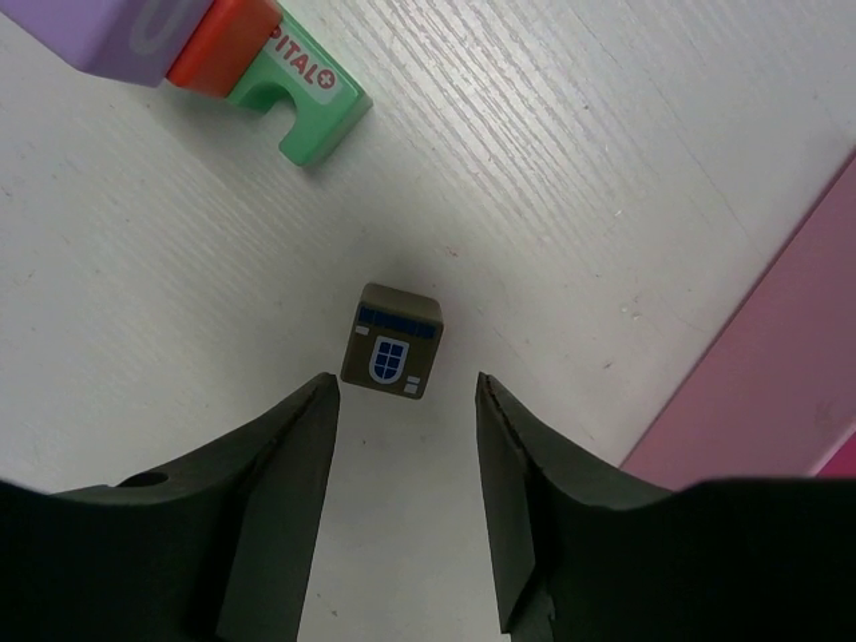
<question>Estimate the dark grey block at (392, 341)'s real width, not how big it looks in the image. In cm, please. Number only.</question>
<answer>2.8</answer>
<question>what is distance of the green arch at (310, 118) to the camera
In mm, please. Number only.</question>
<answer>152</answer>
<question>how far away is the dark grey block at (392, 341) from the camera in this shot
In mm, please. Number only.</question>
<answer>174</answer>
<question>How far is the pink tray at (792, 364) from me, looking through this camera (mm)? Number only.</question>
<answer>166</answer>
